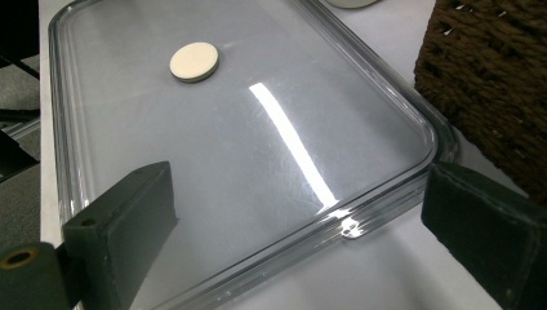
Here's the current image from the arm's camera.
What is the distance between the camera and the disc at pixel x=195, y=61? Answer: 19.4 centimeters.
Depth of the spot at pixel x=492, y=36 from the viewer? Answer: 10.9 centimeters.
Less than 30 centimeters between the lens and the spot at pixel x=219, y=209? Answer: Yes.
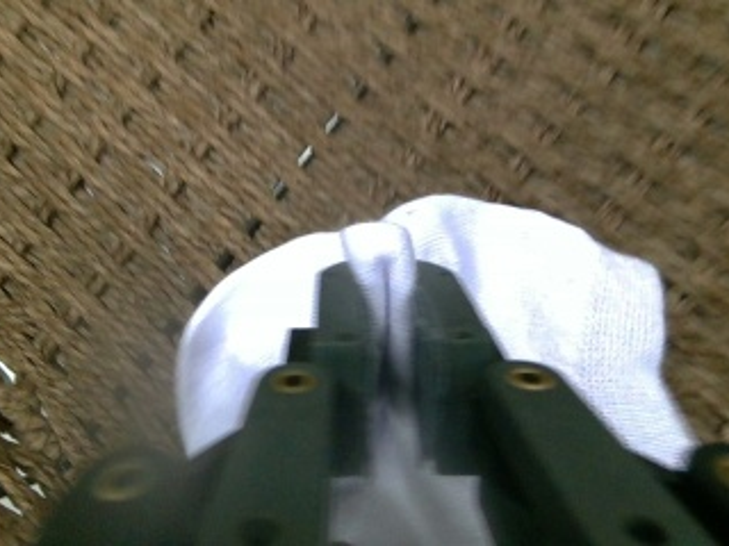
What is the distance between the camera and the basket at pixel x=89, y=137? Answer: 14.4 centimeters.
Depth of the spot at pixel x=579, y=249 from the viewer? Answer: 10.7 centimeters.
Less than 7 centimeters between the lens and the spot at pixel x=345, y=208? Answer: No.
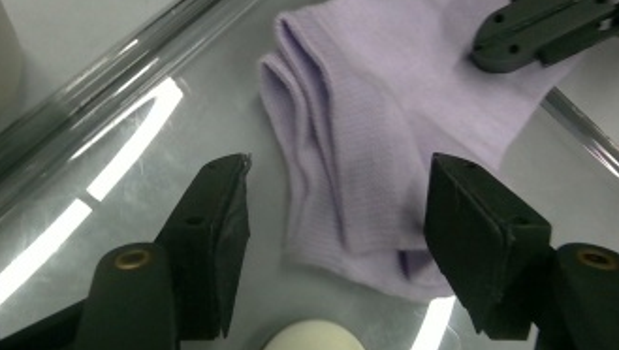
What is the distance between the camera and the lilac sock at pixel x=386, y=123? Answer: 10.5 centimeters.
Depth of the spot at pixel x=499, y=115 from the viewer? Answer: 15.3 centimeters.
Less than 5 centimeters between the lens and the spot at pixel x=309, y=53? Answer: No.
